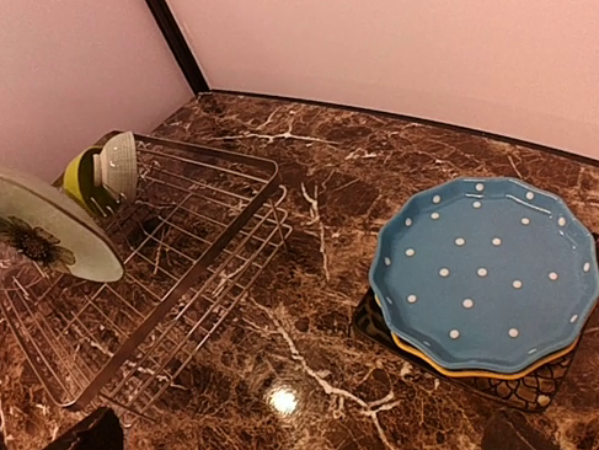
Input: distance from camera to the spot at (32, 127)?
1: 220 mm
2: 392 mm
3: 698 mm
4: 124 mm
Output: 3
Input: distance camera the spot at (78, 95)
1: 4429 mm
2: 751 mm
3: 2451 mm
4: 1357 mm
Output: 2
Input: How far from the camera would you say the spot at (351, 305) is?
1: 407 mm
2: 592 mm
Output: 1
Input: Of the spot at (538, 171) and the rack at (165, 287), is the latter farther from the camera?
1: Yes
2: No
Output: 1
Input: What distance is there between the rack at (165, 287) and the spot at (78, 95)?
1: 505 mm
2: 998 mm
Output: 1
Input: Can you tell me which is farther away, the spot at (333, 271) or the spot at (372, 74)?
1: the spot at (372, 74)
2: the spot at (333, 271)
Output: 1
Input: Estimate the distance between the camera and the spot at (459, 68).
1: 126 mm
2: 199 mm
3: 315 mm
4: 498 mm
Output: 4
Input: how far the spot at (538, 171) from the spot at (459, 68)
1: 169 mm
2: 250 mm
Output: 1
